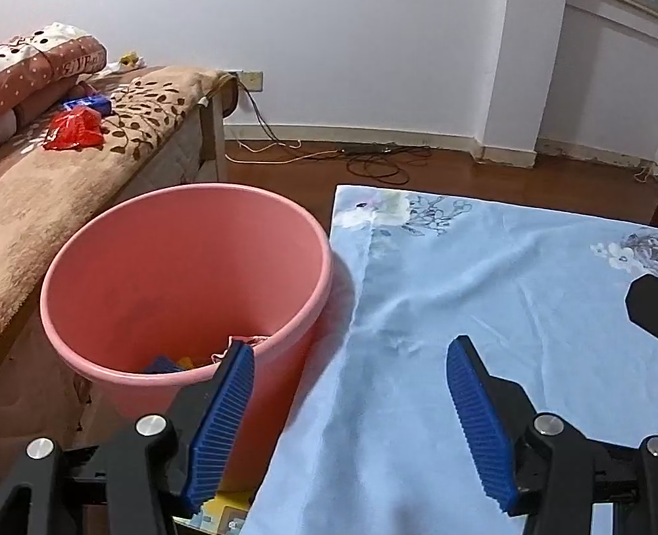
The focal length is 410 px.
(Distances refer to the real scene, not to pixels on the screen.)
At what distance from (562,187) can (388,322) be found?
1.755 m

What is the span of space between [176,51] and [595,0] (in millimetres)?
2019

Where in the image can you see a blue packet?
[92,102]

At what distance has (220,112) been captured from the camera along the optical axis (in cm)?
95.5

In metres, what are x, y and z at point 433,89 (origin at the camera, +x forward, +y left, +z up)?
(1.644, -0.466, 0.792)

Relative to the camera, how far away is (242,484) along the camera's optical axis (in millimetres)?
356

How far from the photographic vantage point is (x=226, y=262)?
40.3cm

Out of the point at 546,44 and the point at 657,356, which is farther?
the point at 546,44

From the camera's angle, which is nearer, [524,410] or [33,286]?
[524,410]

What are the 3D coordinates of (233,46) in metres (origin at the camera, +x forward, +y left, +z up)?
(1.529, 0.424, 0.945)

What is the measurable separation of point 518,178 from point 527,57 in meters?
0.553

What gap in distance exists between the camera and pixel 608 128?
1.774 metres

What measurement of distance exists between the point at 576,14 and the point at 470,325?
198.9 cm

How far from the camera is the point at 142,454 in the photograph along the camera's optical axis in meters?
0.069

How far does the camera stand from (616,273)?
34.3 centimetres

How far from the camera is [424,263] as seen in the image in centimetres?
35.1

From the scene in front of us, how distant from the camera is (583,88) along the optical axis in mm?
1645

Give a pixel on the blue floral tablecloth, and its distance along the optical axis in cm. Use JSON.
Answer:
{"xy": [481, 282], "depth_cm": 33.1}

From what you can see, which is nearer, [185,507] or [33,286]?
[185,507]

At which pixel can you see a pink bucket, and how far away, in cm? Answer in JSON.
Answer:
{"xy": [185, 295], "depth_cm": 41.5}
